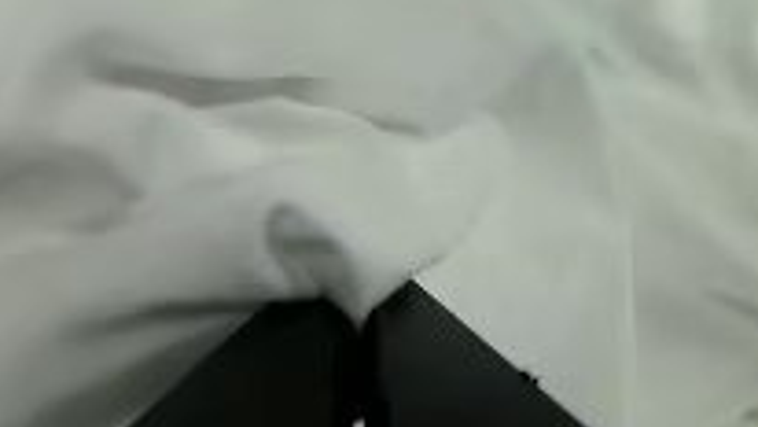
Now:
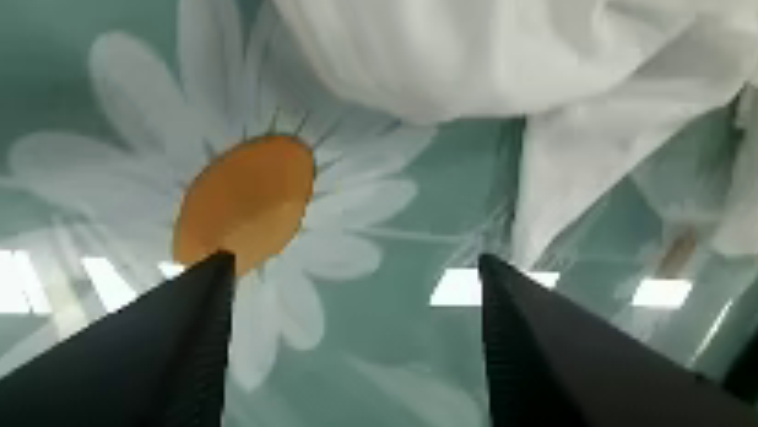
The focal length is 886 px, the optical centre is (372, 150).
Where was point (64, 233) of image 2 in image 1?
out of view
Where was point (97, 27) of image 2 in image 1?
out of view
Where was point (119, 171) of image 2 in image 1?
out of view
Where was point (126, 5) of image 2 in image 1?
out of view
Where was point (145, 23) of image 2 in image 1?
out of view
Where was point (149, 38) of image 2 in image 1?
out of view
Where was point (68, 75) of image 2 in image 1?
out of view
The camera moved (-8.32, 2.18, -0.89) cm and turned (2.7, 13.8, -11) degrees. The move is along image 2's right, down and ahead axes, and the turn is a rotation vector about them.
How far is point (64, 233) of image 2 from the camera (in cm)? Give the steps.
In image 1: out of view, so can't triangulate
Depth ≈ 16.5 cm
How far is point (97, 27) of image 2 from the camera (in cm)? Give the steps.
In image 1: out of view, so can't triangulate
Depth ≈ 14.9 cm
